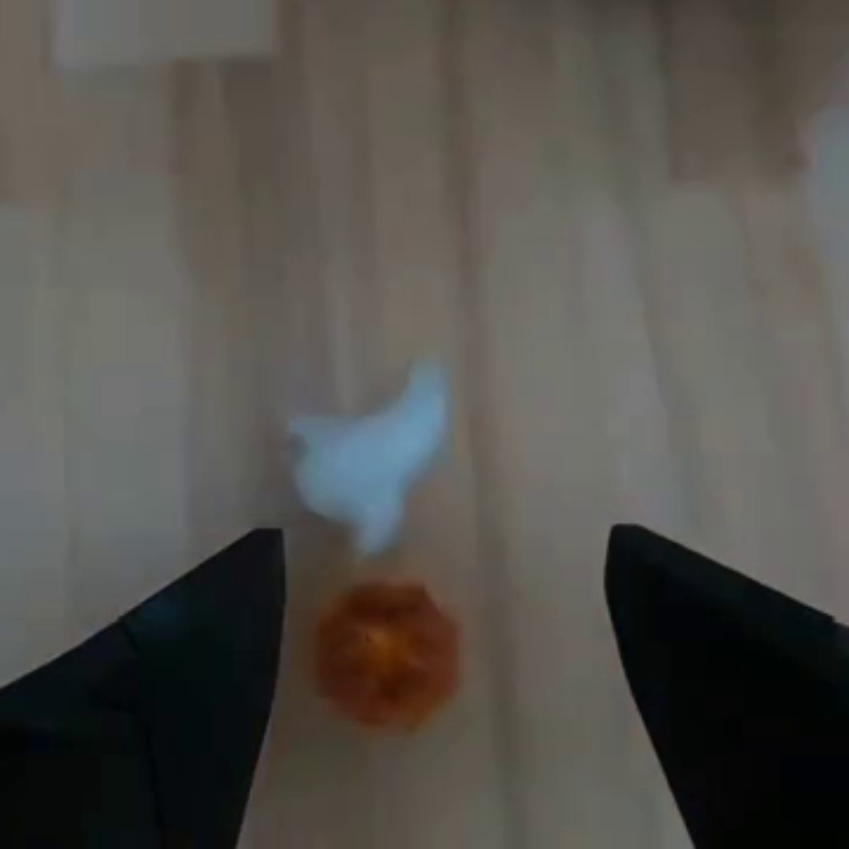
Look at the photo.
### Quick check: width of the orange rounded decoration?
2.2 centimetres

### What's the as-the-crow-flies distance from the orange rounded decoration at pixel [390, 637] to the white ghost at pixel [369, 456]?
2.9 centimetres

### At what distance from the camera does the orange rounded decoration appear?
12.1 centimetres

